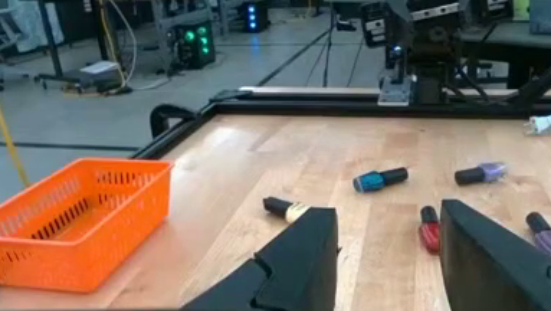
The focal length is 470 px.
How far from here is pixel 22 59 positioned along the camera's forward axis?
4.540 metres

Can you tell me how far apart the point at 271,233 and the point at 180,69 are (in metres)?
3.789

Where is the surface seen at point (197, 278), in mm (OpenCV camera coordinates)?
(-63, 103, 408)

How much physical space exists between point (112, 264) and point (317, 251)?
0.379 m

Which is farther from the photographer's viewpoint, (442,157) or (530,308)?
(442,157)

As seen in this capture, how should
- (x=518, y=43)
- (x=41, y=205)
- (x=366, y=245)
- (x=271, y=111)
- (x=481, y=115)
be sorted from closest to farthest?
(x=366, y=245), (x=41, y=205), (x=481, y=115), (x=271, y=111), (x=518, y=43)

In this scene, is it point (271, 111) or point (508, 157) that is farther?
point (271, 111)

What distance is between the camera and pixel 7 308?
398mm

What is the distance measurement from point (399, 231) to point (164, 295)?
21.4 centimetres

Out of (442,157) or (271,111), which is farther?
(271,111)

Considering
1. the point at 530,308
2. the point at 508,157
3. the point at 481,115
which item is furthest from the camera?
the point at 481,115

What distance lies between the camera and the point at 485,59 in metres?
1.057

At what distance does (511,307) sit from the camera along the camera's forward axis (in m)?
0.067

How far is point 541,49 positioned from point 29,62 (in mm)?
4637

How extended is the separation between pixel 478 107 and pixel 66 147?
8.219 feet

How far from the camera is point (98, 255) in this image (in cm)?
39.6

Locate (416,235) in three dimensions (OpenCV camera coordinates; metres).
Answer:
(0.133, 0.075, 0.428)

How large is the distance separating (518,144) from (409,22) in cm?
24.0

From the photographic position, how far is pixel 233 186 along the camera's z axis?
0.561 m

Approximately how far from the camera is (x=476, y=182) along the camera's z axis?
1.656ft

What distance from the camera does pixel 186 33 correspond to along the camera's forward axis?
3.889 meters

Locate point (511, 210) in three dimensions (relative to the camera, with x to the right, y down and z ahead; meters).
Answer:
(0.240, 0.057, 0.448)

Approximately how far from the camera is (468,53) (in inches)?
40.67
